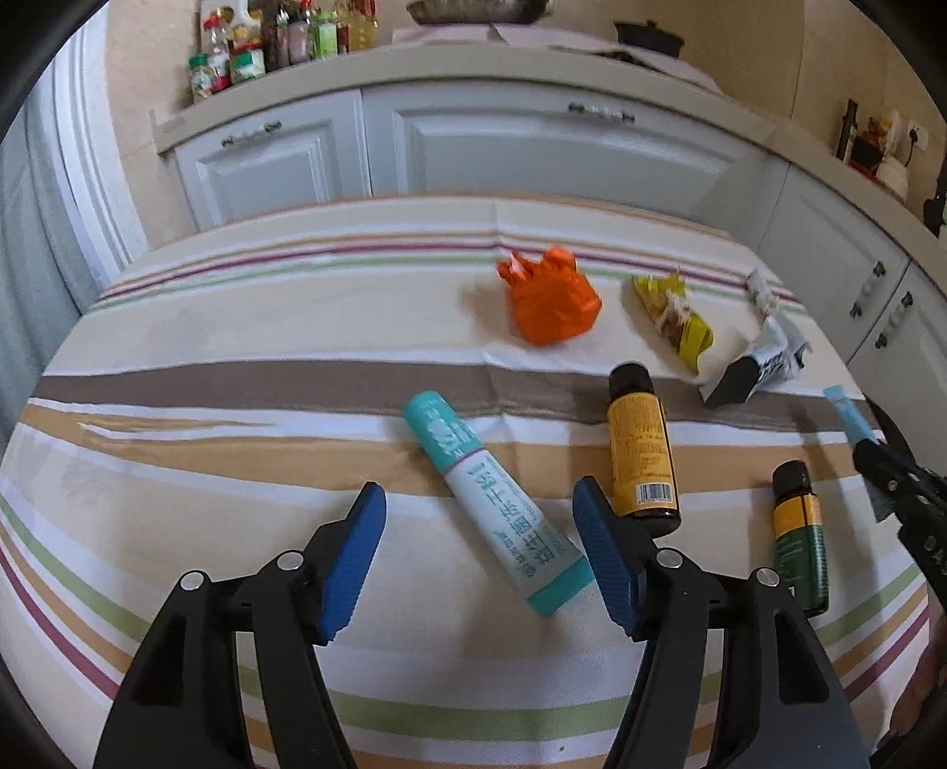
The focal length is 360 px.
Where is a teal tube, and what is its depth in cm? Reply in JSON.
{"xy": [498, 503], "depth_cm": 11.4}
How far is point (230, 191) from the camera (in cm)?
48.1
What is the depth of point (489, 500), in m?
0.115
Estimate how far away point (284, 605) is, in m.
0.059
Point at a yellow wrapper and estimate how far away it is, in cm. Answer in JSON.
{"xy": [675, 320], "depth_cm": 17.6}
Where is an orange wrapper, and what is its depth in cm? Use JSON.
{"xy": [554, 305], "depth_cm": 16.0}
